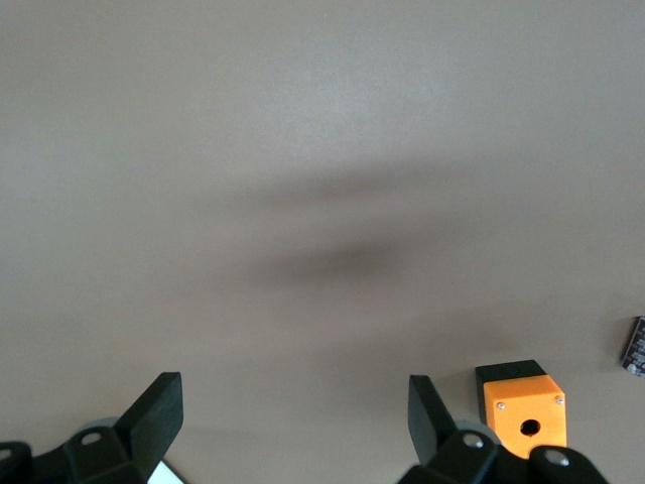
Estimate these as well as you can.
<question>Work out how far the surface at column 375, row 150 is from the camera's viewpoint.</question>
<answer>15.9 in</answer>
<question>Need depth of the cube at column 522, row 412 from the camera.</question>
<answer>15.9 in</answer>
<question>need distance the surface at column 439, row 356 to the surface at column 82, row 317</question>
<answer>17.2 in</answer>
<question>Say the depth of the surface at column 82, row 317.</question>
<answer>18.7 in</answer>
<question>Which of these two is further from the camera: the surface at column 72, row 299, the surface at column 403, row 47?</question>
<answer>the surface at column 72, row 299</answer>
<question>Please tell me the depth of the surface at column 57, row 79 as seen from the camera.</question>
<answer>15.9 in</answer>
